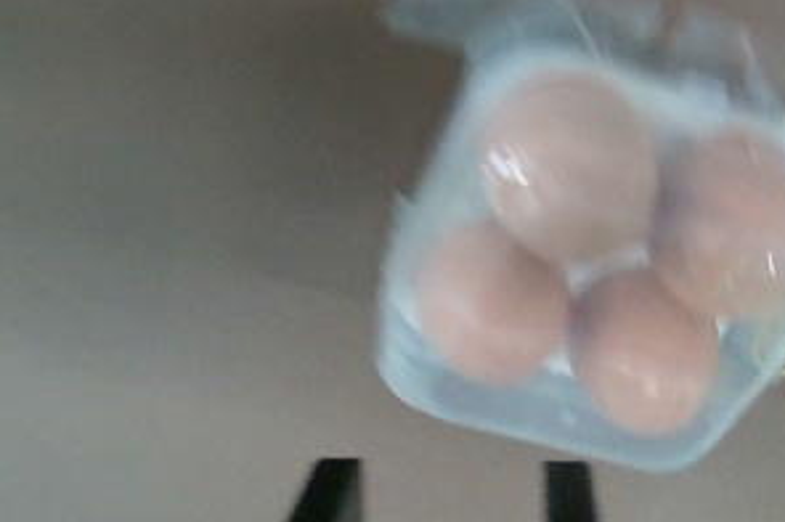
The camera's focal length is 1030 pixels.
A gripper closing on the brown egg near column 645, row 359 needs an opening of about 1.8 inches.
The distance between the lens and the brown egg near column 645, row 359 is 10.9 inches.
